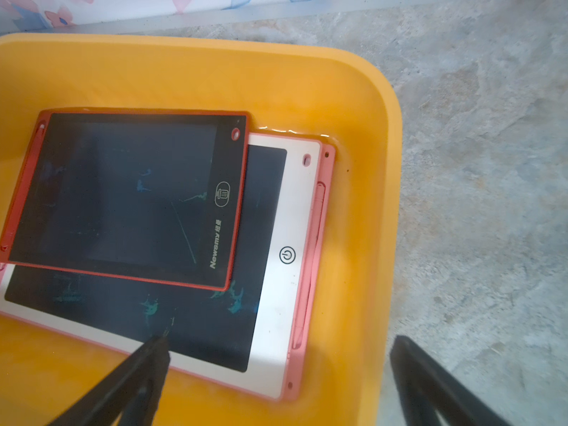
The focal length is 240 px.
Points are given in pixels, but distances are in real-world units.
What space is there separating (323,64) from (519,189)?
17.4 cm

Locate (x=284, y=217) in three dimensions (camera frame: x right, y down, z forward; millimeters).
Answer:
(0, 3, 190)

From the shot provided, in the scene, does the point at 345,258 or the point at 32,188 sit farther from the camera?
the point at 32,188

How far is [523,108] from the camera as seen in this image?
19.5 cm

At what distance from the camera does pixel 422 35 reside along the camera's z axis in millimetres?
222

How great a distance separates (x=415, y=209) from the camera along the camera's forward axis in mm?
189

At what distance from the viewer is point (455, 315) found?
0.562 feet

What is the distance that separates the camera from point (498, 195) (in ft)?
0.601

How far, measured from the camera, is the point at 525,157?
18.7 cm

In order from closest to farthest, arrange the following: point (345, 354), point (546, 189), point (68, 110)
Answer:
point (345, 354)
point (546, 189)
point (68, 110)

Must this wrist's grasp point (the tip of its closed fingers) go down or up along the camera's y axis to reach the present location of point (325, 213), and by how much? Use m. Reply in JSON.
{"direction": "up", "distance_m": 0.050}

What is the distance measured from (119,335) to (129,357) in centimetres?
14.6

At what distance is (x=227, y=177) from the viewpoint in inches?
7.72

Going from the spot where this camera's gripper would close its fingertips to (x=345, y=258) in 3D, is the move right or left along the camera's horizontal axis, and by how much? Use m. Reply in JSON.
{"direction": "right", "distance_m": 0.046}

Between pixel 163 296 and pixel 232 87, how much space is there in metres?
0.160

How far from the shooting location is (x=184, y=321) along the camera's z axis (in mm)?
185

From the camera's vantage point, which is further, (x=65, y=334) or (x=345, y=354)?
(x=65, y=334)

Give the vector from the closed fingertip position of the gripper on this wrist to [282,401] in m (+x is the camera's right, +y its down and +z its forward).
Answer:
(-0.002, 0.076, 0.077)

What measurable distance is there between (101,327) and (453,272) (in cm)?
27.8

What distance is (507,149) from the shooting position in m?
0.190

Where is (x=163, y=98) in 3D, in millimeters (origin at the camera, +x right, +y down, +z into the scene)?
(-102, -90, 203)

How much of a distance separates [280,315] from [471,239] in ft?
0.503

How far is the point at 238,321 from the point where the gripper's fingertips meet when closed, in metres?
0.096

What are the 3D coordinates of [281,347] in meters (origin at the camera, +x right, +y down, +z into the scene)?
(-0.002, 0.092, 0.175)

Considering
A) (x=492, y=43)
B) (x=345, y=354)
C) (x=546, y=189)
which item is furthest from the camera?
(x=492, y=43)

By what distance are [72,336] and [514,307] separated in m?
0.343
